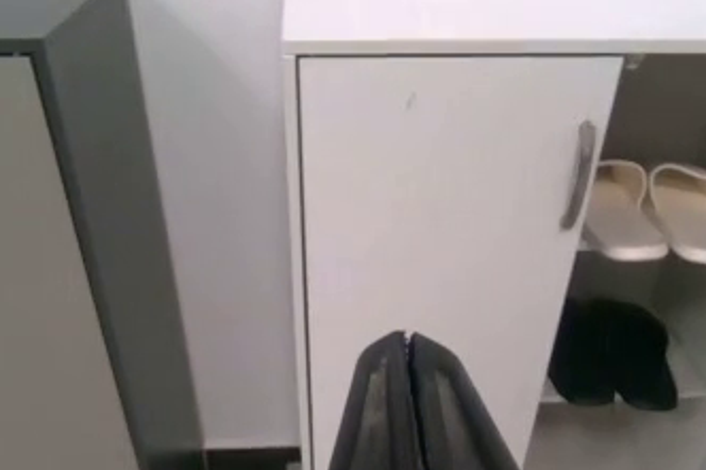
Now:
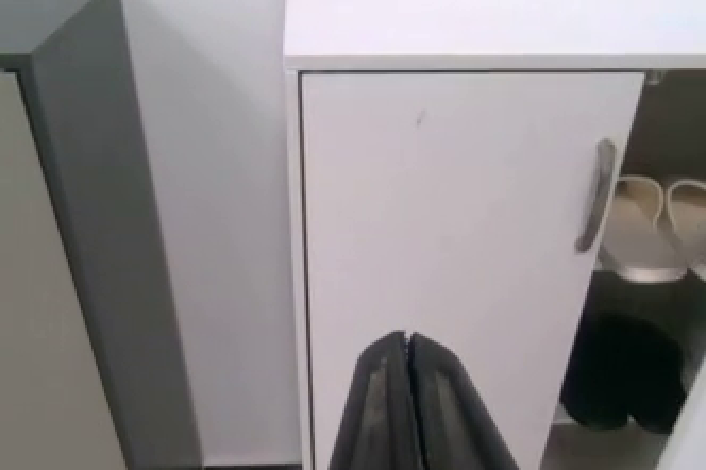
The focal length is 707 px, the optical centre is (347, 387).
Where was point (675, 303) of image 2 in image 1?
[658, 282]
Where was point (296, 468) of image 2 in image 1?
[295, 454]
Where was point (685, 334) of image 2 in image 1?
[669, 313]
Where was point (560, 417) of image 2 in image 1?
[548, 396]
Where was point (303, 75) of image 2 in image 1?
[300, 59]
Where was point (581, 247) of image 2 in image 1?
[565, 225]
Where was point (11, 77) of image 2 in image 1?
[25, 61]
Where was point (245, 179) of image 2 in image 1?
[245, 166]
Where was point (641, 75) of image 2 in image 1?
[619, 59]
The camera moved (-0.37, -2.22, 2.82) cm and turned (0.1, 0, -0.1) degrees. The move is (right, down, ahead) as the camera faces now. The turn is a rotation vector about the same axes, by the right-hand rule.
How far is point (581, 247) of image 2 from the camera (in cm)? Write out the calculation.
Same point in image 1: (565, 225)
Lens distortion: small
Corrected for the turn = (565, 225) rotated by (-0.1, 0, 0.1) degrees = (565, 227)
Disparity in y = 227 - 247 = -20 px
Pixels from centre = 227 - 387 = -160 px
Depth = (focal length · move down - pixels from centre · move ahead) / disparity = (707 · (-2.22) - (-160) · 2.82) / (-20) = (-1569.54 - (-451.2)) / (-20) = -1118.34 / (-20) = 55.9 cm
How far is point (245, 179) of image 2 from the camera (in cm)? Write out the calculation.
Same point in image 1: (245, 166)
Lens distortion: small
Corrected for the turn = (245, 166) rotated by (-0.1, 0, 0.1) degrees = (245, 167)
Disparity in y = 167 - 179 = -12 px
Pixels from centre = 167 - 387 = -220 px
Depth = (focal length · move down - pixels from centre · move ahead) / disparity = (707 · (-2.22) - (-220) · 2.82) / (-12) = (-1569.54 - (-620.4)) / (-12) = -949.14 / (-12) = 79.1 cm
